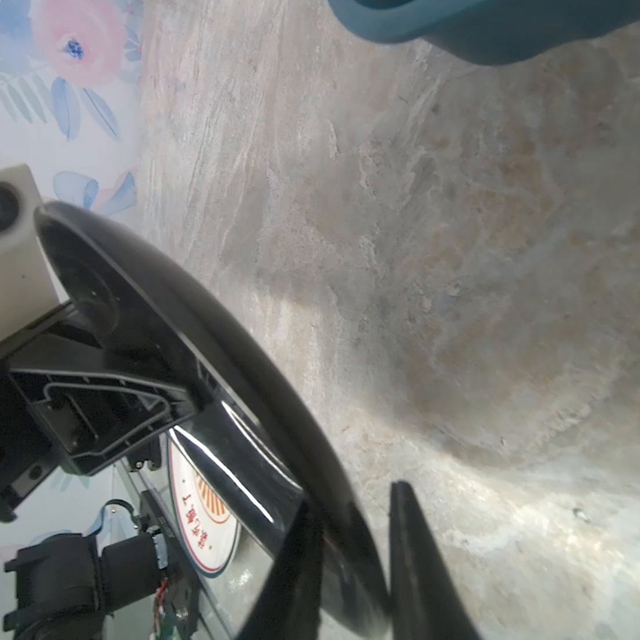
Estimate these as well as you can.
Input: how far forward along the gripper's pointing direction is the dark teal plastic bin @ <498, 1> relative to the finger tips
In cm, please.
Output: The dark teal plastic bin @ <498, 1> is 5.0cm ahead.
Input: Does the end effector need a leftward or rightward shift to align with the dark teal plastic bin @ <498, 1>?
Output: From what I can see, right.
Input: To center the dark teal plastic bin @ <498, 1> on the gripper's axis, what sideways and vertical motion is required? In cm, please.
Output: To line the gripper up with the dark teal plastic bin @ <498, 1> in its own frame, it should move 3.4cm right and 10.4cm up.
